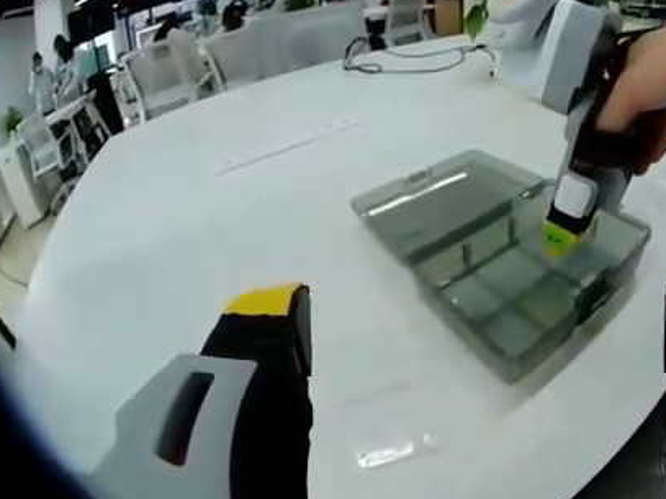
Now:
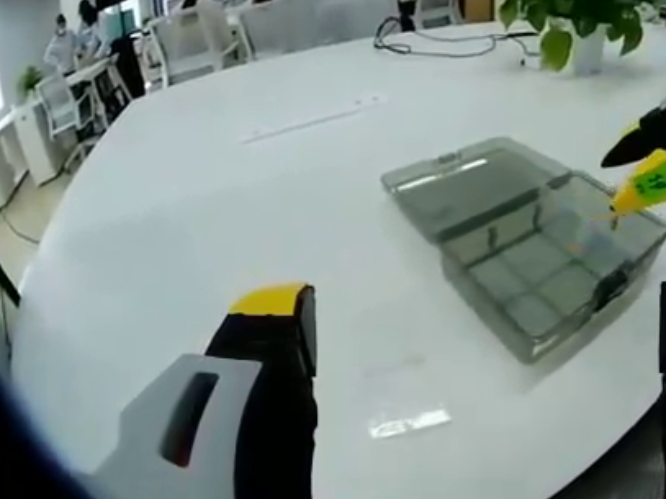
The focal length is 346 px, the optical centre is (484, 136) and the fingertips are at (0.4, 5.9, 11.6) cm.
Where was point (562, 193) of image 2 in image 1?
[535, 203]
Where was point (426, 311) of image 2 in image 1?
[404, 336]
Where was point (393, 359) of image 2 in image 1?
[376, 385]
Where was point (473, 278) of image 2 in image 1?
[449, 299]
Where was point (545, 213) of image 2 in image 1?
[520, 225]
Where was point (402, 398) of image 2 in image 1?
[389, 426]
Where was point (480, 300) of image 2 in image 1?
[457, 321]
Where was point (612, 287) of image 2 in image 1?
[596, 296]
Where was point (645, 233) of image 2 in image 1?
[626, 237]
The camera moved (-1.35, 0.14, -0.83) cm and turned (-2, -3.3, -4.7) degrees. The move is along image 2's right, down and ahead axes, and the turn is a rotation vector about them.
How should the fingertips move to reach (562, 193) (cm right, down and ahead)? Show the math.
In image 1: (535, 203)
Lens distortion: too large to triangulate
Depth: about 33.0 cm
Right of the camera: about 7.6 cm
Down from the camera: about 5.7 cm
Offset = (right, down, depth) - fingertips = (7.6, 5.7, 33.0) - (0.4, 5.9, 11.6) = (7.2, -0.2, 21.4) cm
If I closed now, would that point be between the fingertips? no
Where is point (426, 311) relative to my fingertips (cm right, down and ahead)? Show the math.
In image 1: (404, 336)
Lens distortion: too large to triangulate
Depth: about 23.5 cm
Right of the camera: about -4.4 cm
Down from the camera: about 13.3 cm
Offset = (right, down, depth) - fingertips = (-4.4, 13.3, 23.5) - (0.4, 5.9, 11.6) = (-4.8, 7.4, 11.9) cm
If I closed now, would that point be between the fingertips? no
